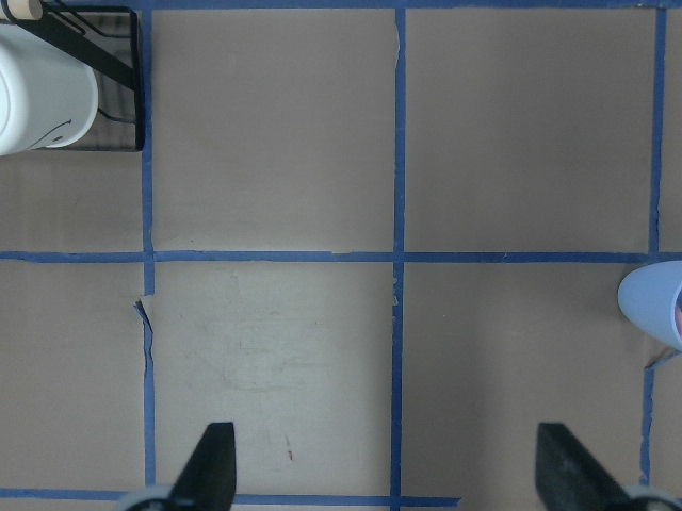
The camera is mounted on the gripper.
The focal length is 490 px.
(1) The cup seen at x=653, y=302 or the spot at x=30, y=282: which one is farther away from the camera?
Solution: the spot at x=30, y=282
(2) Does the spot at x=188, y=19 fall at a range of less than 200 mm from the camera?
Solution: no
(3) Give me the depth of the spot at x=386, y=473.
Solution: 481 mm
(4) How far away from the viewer does the spot at x=426, y=322 sit?
Solution: 474 mm
(5) Depth of the spot at x=593, y=365 from the viewer?
Solution: 472 mm
